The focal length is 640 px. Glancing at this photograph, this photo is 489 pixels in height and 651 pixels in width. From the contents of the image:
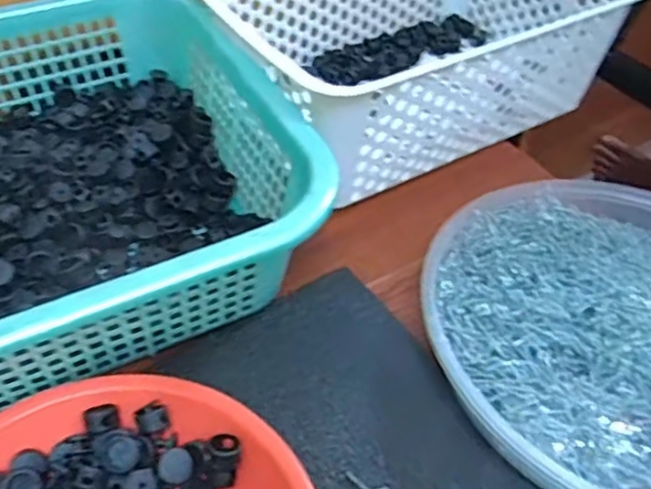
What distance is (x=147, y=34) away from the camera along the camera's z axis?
496 mm

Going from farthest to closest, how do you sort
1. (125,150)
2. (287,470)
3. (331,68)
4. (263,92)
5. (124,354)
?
(331,68)
(125,150)
(263,92)
(124,354)
(287,470)

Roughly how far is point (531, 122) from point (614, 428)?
27.3 cm

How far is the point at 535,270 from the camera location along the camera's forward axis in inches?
15.93

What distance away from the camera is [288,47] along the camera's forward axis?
568mm

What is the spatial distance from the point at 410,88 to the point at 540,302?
0.16 meters

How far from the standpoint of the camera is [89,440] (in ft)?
1.01

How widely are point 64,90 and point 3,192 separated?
121mm

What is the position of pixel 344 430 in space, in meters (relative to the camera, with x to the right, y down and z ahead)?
(0.010, 0.099, 0.343)

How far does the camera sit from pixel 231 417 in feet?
1.05

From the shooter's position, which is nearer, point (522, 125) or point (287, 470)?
point (287, 470)

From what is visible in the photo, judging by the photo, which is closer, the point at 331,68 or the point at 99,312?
the point at 99,312

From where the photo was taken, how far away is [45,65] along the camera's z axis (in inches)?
18.98

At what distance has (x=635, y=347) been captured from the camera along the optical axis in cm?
37.2

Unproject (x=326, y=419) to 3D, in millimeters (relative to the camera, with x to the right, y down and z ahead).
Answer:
(0, 94, 347)

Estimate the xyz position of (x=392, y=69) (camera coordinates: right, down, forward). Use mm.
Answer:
(59, -157, 571)

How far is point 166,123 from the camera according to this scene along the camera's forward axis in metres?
0.47

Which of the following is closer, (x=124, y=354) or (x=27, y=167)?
(x=124, y=354)

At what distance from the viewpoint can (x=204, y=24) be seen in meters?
0.45

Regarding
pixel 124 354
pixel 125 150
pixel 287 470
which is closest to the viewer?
pixel 287 470

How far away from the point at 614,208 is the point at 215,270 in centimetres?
28.3

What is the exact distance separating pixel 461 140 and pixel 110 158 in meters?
0.26

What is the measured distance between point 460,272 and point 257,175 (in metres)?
0.14
